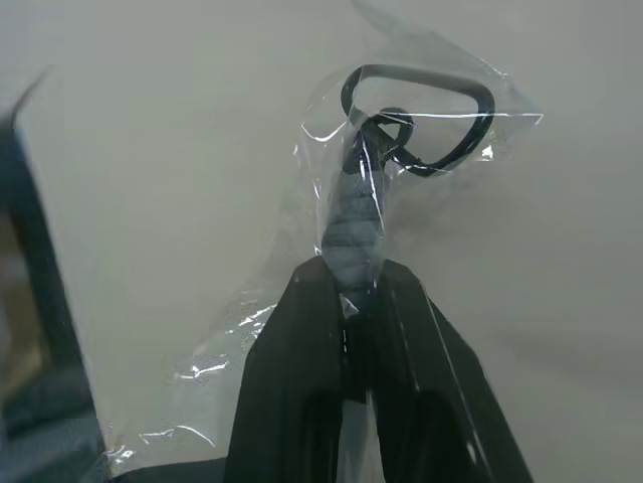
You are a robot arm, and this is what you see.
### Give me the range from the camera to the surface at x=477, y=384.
Somewhere near 6.2 centimetres.

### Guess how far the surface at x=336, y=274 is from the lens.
Approximately 8.3 centimetres.

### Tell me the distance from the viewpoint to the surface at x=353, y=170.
That's 8.8 centimetres.

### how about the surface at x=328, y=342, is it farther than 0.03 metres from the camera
yes

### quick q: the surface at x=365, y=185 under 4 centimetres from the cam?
no

